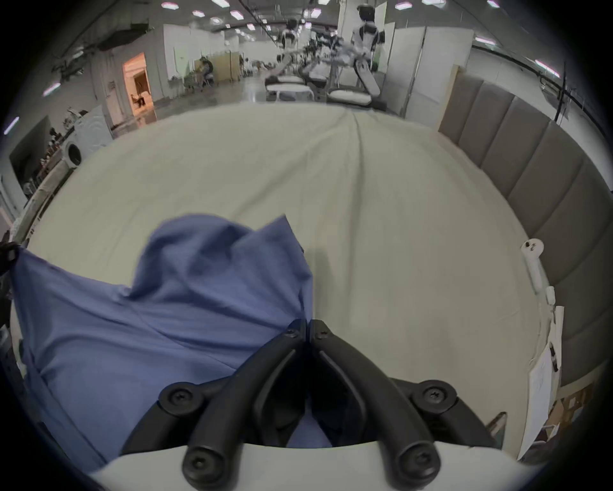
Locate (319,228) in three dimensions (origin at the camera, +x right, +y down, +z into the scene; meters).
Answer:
(0.014, -0.018, 0.192)

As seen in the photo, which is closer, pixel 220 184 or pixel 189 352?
pixel 189 352

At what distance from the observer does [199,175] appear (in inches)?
9.40

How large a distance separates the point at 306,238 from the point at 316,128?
327 mm

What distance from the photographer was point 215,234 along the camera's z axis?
14.0 cm

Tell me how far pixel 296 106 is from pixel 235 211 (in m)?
0.544

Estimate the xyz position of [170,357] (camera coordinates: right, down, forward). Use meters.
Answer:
(-0.102, 0.084, 0.094)

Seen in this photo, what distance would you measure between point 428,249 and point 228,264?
21.7 cm

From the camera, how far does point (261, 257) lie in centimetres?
13.9

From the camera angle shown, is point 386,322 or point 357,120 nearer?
point 386,322

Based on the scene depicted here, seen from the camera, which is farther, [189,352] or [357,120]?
[357,120]

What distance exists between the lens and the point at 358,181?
0.813 feet

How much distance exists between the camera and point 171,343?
0.103 m

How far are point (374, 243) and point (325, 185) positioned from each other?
104 mm

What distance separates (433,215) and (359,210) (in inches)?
4.85

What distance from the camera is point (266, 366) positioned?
68 millimetres

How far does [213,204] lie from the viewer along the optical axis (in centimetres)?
20.3

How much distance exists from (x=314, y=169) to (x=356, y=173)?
0.065 meters

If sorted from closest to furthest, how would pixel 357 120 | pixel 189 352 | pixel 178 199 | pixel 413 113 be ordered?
pixel 189 352, pixel 178 199, pixel 357 120, pixel 413 113

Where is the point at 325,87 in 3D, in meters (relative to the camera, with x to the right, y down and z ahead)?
(0.458, -3.766, 3.227)

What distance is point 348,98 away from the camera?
5.049 ft

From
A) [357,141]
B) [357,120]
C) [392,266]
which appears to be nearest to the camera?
[392,266]

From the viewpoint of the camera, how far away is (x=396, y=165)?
0.971ft
